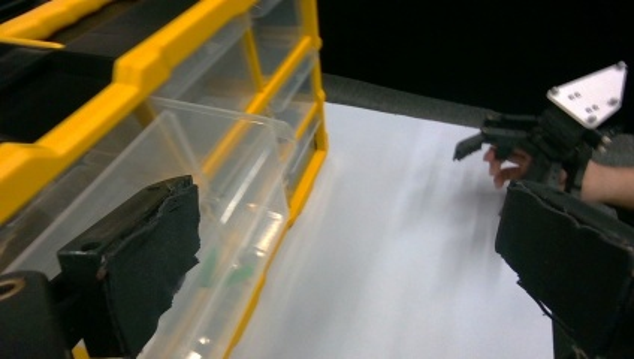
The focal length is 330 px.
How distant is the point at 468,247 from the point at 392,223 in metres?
0.104

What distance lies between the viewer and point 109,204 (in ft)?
0.531

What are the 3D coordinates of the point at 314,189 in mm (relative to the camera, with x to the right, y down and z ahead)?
(-3, 15, 512)

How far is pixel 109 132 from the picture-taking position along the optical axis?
0.609 feet

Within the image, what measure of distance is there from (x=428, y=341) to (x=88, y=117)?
14.76 inches

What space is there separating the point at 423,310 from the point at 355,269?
94 mm

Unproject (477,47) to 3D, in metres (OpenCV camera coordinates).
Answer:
(0.639, -0.529, 1.283)

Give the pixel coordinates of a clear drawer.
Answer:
(225, 195)

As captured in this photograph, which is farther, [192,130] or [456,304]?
[456,304]

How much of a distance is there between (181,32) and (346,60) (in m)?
1.483

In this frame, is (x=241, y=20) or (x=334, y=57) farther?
(x=334, y=57)

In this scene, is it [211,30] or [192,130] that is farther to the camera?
[211,30]

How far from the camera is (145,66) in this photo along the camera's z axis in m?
0.177

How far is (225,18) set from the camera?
0.232 m

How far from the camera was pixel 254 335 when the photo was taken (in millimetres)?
375

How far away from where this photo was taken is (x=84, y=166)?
0.174 metres

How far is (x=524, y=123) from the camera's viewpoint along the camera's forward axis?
379 mm

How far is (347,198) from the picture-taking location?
49.8cm
